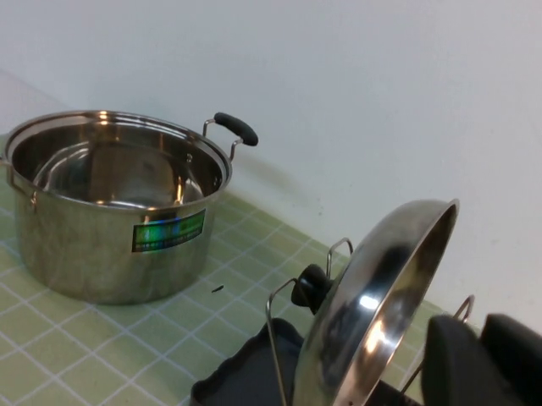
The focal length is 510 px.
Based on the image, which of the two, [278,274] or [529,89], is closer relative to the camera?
[529,89]

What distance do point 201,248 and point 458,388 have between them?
1.607 feet

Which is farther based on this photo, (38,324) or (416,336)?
(416,336)

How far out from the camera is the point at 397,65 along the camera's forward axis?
1.887 ft

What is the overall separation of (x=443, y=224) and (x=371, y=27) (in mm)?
294

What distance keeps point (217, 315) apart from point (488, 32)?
39.8 cm

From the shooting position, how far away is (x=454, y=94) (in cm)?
55.5

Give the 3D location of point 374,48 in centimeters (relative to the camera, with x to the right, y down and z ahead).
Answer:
(11.8, -18.7, 58.1)

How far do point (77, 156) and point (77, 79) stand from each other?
0.326m

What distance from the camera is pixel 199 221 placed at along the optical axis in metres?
0.525

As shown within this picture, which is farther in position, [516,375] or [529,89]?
[529,89]

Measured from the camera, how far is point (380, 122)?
61.5 cm

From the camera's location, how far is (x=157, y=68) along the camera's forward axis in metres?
0.776

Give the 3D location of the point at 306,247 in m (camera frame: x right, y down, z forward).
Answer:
(0.050, 0.046, 0.704)

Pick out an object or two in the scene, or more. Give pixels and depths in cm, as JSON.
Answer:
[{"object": "rack", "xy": [246, 381], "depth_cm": 47.5}]

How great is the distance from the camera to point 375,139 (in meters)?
0.629

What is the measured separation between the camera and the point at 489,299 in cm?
63.2

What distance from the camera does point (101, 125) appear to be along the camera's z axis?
24.27 inches
